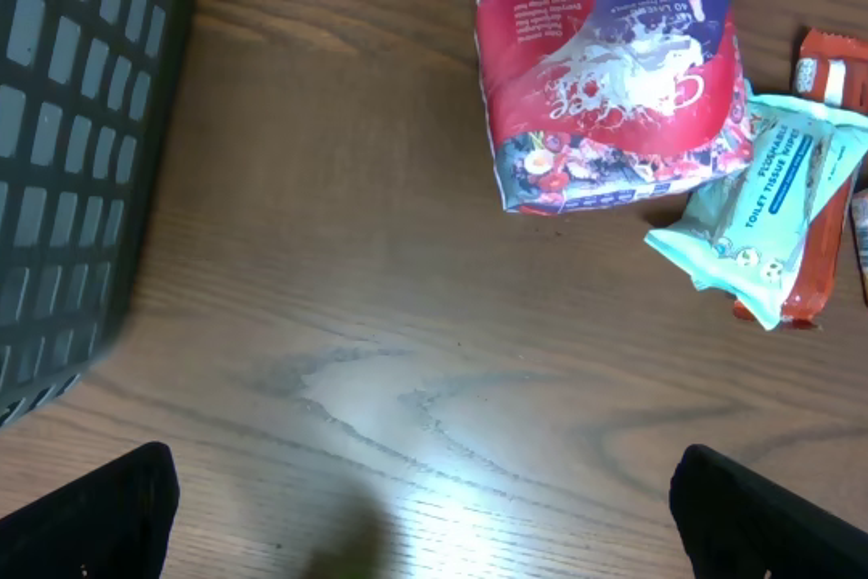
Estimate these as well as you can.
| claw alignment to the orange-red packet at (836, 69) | 24.0 cm right / 5.5 cm up |
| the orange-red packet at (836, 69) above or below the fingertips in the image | above |
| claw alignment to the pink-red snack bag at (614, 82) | 9.8 cm right / 5.1 cm up |
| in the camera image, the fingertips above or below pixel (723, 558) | above |
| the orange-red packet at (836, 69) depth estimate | 29.8 cm |
